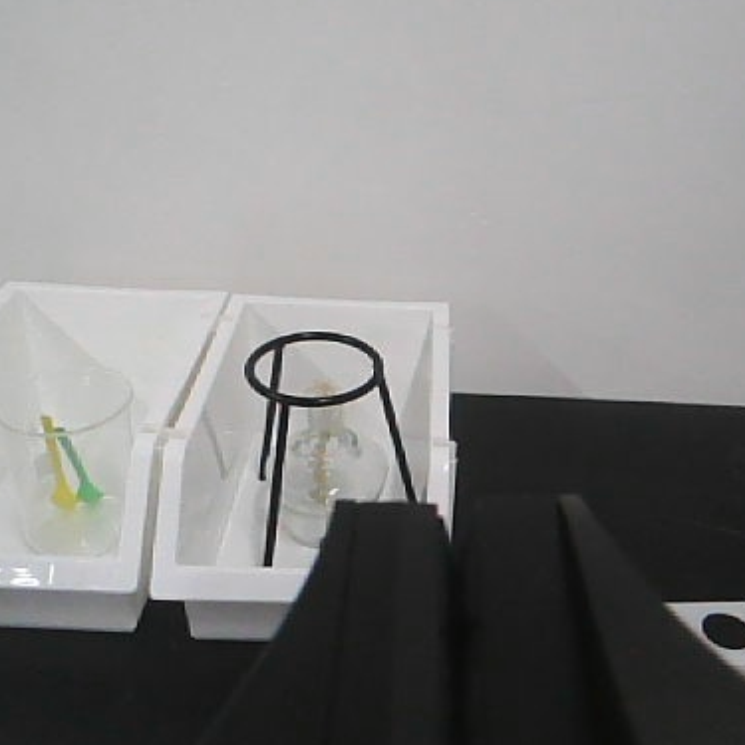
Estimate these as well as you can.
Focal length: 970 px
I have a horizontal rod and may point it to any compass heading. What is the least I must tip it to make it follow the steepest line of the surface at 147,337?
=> around 84 deg
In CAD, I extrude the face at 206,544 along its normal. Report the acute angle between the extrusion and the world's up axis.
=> around 82 deg
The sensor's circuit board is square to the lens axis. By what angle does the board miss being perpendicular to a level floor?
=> around 33 deg
